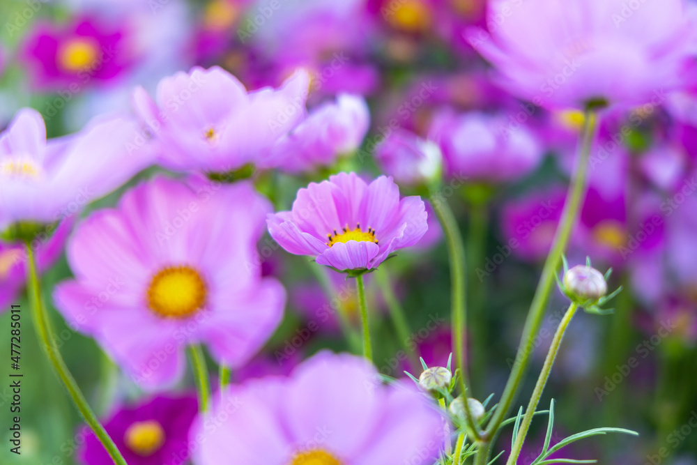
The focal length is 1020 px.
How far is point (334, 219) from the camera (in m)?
0.282
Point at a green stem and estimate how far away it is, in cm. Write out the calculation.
Pixel: (546, 275)
Edges: (488, 436), (594, 113)
Size in the image = √((594 − 488)² + (436 − 113)²) = 340 px
Actual size ≈ 9.6 cm
Distance from the camera = focal length × actual size / size in the image = 1020 × 9.6 / 340 = 28.8 cm
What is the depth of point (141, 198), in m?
0.300
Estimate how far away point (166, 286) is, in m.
0.306
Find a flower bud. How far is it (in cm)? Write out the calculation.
Pixel: (585, 283)
Edges: (564, 275), (607, 291)
Size in the image = √((607 − 564)² + (291 − 275)²) = 46 px
Actual size ≈ 1.2 cm
Distance from the camera = focal length × actual size / size in the image = 1020 × 1.2 / 46 = 26.6 cm
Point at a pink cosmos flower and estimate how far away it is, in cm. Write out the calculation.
Pixel: (173, 277)
Edges: (60, 309), (256, 254)
Size in the image = √((256 − 60)² + (309 − 254)²) = 204 px
Actual size ≈ 6.0 cm
Distance from the camera = focal length × actual size / size in the image = 1020 × 6.0 / 204 = 30.0 cm
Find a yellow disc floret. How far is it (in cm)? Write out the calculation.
Pixel: (176, 292)
Edges: (148, 299), (205, 286)
Size in the image = √((205 − 148)² + (299 − 286)²) = 58 px
Actual size ≈ 1.8 cm
Distance from the camera = focal length × actual size / size in the image = 1020 × 1.8 / 58 = 31.7 cm
